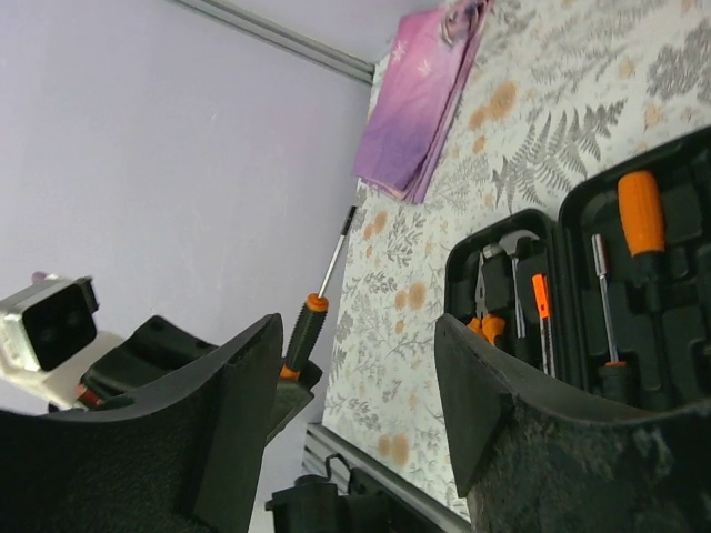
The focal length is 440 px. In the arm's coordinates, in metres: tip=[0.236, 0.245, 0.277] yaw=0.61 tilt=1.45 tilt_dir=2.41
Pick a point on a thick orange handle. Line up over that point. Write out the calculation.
Thick orange handle: pixel (640, 202)
Going straight down, the gripper lands: right of the image
Gap right in the image: about -0.008 m
Gap up in the image: about 0.130 m
Image right, in the arm's axes = (cos(yaw), sin(yaw)) = (cos(0.61), sin(0.61)) = (0.820, 0.573)
Image up, in the arm's axes = (-sin(yaw), cos(yaw)) = (-0.573, 0.820)
Move = gap right * image right + gap up * image up = -0.008 * (0.820, 0.573) + 0.130 * (-0.573, 0.820) = (-0.081, 0.102) m
Target = tip + move = (0.236, 0.245) + (-0.081, 0.102) = (0.155, 0.347) m
Distance to move = sqrt((-0.081)^2 + 0.102^2) = 0.130 m
Already lined up (within 0.02 m)? 0.130 >= 0.02, so no
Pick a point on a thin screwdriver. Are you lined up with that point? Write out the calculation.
Thin screwdriver: pixel (309, 322)
Going straight down, the gripper lands: right of the image
Gap right in the image: about -0.059 m
Gap up in the image: about 0.020 m
Image right, in the arm's axes = (cos(yaw), sin(yaw)) = (cos(0.61), sin(0.61)) = (0.820, 0.573)
Image up, in the arm's axes = (-sin(yaw), cos(yaw)) = (-0.573, 0.820)
Move = gap right * image right + gap up * image up = -0.059 * (0.820, 0.573) + 0.020 * (-0.573, 0.820) = (-0.060, -0.017) m
Target = tip + move = (0.236, 0.245) + (-0.060, -0.017) = (0.176, 0.228) m
Distance to move = sqrt((-0.060)^2 + (-0.017)^2) = 0.062 m
Lined up (within 0.02 m)? 0.062 >= 0.02, so no
